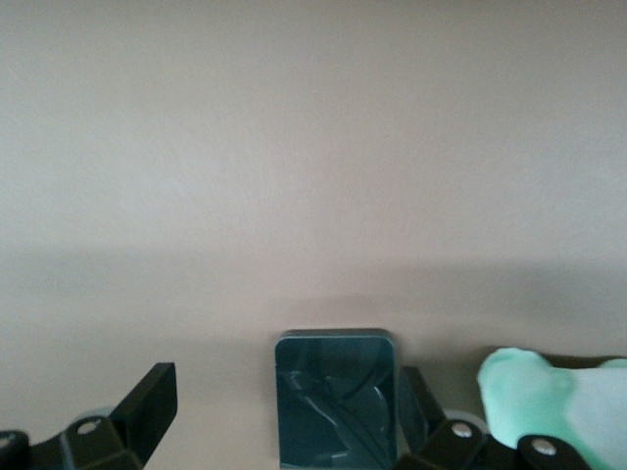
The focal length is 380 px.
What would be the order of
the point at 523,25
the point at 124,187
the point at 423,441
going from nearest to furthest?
1. the point at 423,441
2. the point at 523,25
3. the point at 124,187

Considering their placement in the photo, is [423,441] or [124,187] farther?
[124,187]

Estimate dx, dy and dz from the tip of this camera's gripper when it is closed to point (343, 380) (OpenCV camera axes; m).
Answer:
(0.027, 0.026, 0.062)

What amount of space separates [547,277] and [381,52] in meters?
0.166

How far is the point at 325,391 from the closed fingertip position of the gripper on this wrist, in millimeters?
74

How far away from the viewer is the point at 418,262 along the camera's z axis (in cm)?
22.9

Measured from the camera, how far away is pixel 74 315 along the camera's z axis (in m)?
0.256

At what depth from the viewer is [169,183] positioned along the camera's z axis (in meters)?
0.245

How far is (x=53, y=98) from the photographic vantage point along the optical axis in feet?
0.829

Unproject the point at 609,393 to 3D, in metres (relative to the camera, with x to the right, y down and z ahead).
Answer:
(0.128, 0.068, 0.164)

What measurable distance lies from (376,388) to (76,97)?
269mm

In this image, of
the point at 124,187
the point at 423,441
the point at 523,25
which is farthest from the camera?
the point at 124,187

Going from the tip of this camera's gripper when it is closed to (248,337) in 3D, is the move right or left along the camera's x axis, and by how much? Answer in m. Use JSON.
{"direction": "left", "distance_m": 0.032}

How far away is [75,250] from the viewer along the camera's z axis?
25.4 centimetres

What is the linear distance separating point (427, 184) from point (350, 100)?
2.74 inches

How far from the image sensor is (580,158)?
0.217 metres

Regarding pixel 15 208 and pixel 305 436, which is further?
pixel 15 208

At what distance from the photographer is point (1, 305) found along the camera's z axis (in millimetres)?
261

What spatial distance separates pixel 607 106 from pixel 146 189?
28.3cm

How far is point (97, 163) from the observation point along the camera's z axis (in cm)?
25.0

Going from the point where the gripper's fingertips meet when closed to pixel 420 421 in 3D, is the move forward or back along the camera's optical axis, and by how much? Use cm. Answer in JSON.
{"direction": "back", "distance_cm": 4.8}

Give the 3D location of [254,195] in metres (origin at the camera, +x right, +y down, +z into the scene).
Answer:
(-0.039, -0.026, 0.239)

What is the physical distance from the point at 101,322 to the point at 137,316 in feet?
0.088

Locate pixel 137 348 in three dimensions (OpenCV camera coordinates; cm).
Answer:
(-11.9, 7.4, 25.1)

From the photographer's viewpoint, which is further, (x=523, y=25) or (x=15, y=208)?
(x=15, y=208)

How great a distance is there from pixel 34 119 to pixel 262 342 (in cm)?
21.5

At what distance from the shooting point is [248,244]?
24.1 cm
